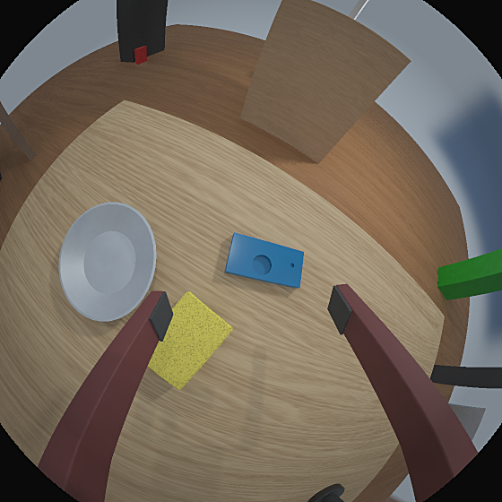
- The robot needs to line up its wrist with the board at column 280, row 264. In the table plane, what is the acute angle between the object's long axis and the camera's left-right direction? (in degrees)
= 11
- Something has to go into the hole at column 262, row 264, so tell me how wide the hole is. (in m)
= 0.024
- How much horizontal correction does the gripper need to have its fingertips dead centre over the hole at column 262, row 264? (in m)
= 0.062
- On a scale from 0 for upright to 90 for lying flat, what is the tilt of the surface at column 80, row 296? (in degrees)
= 54
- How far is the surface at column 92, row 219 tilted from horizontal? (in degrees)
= 37
